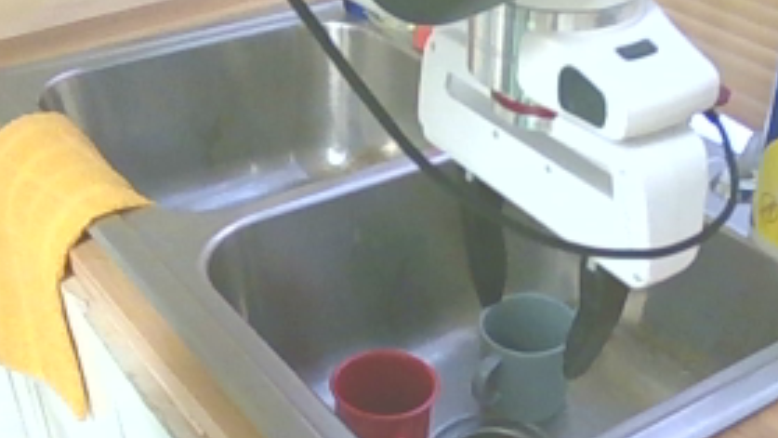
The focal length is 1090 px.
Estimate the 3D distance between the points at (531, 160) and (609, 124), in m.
0.088
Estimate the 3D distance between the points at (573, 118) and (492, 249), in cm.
16.5
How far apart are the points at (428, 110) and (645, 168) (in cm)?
18.6
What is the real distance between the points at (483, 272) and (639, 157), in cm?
18.9
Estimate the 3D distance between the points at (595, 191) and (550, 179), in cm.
3.5
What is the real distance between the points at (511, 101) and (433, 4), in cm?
12.1
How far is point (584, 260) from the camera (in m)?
0.575
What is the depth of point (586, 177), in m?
0.539
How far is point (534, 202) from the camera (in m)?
0.583
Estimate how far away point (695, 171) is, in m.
0.511
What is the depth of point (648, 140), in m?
0.500
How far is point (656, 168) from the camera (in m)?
0.498
